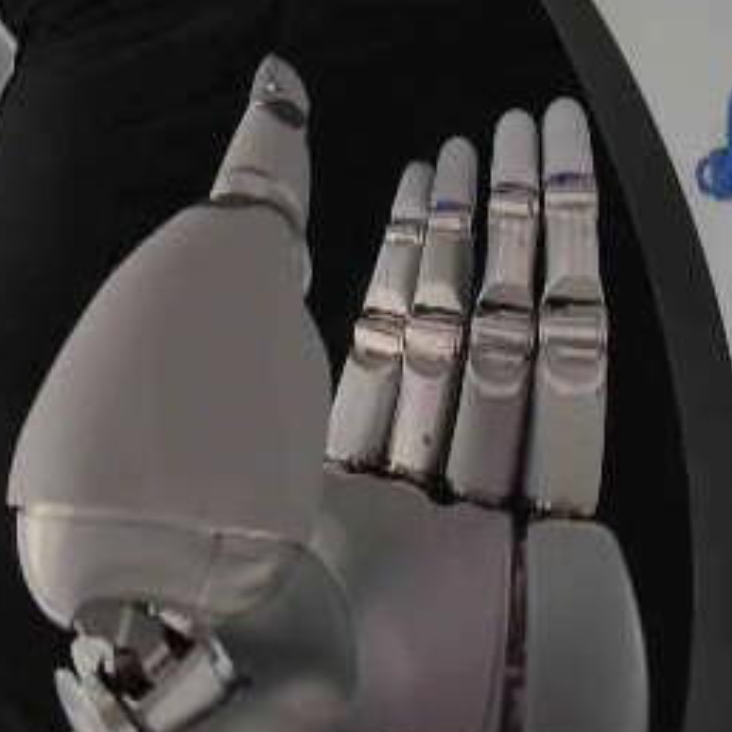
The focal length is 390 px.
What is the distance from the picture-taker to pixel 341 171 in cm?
73.7

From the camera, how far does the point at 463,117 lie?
0.717m

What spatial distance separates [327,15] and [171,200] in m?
0.551

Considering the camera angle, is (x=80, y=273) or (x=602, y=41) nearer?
(x=602, y=41)

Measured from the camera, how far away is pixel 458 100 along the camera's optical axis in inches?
28.49

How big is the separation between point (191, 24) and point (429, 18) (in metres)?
0.700

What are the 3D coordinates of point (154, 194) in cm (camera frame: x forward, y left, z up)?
(78.7, 50.8, 31.6)

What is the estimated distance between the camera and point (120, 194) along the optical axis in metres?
0.799

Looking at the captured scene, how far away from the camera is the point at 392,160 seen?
2.378 ft

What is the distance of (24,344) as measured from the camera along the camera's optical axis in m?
0.779

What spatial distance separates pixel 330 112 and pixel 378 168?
0.546ft

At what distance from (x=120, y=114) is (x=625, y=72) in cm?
115.9

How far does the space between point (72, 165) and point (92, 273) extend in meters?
0.337

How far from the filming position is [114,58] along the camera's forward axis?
872 millimetres

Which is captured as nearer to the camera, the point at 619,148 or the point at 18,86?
the point at 619,148

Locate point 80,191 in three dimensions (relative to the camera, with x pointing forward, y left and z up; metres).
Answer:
(0.818, 0.786, 0.353)

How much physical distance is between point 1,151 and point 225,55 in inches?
38.71

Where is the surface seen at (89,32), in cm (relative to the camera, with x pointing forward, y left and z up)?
(90.7, 99.2, 92.3)

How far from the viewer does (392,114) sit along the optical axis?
0.739 m

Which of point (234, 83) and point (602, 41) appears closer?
point (602, 41)

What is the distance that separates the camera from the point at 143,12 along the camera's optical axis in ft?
2.890
